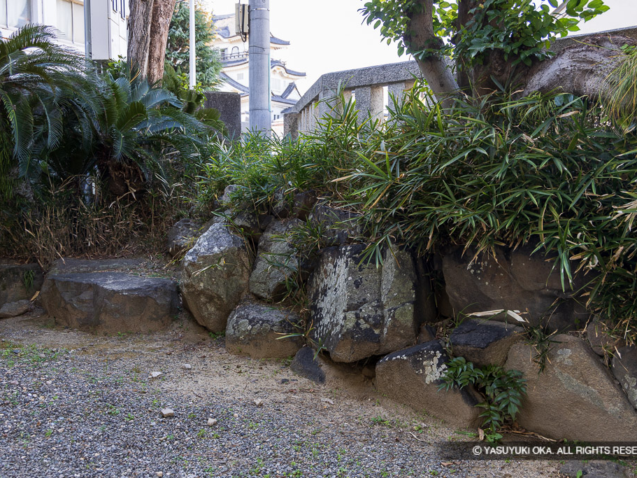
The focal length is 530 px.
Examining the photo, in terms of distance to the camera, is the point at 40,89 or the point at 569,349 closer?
the point at 569,349

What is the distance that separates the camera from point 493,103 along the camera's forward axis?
335 cm

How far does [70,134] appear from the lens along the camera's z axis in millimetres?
5012

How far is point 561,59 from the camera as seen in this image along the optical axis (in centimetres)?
322

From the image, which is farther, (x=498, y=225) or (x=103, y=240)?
(x=103, y=240)

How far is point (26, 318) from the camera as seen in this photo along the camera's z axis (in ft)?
15.3

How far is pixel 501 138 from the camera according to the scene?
2825mm

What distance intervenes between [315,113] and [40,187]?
2785 millimetres

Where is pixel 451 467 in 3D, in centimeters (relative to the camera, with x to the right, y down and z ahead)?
(62, 106, 247)

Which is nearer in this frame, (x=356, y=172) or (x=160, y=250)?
(x=356, y=172)

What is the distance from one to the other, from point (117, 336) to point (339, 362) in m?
1.90

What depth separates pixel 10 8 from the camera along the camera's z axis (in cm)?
1170

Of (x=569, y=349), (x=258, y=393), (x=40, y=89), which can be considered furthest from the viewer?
(x=40, y=89)

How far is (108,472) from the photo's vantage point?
2.35 m

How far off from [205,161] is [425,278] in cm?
294

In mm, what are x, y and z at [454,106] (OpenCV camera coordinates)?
(853, -830, 3335)

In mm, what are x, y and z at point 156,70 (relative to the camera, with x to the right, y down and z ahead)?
(-1944, -2030, 6495)

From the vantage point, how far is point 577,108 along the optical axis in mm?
2985

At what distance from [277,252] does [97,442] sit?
1840 mm

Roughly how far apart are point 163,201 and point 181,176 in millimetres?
309

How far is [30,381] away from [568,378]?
3.02 meters

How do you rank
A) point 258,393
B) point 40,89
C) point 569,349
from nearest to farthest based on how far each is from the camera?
point 569,349 < point 258,393 < point 40,89

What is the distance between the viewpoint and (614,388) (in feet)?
8.37
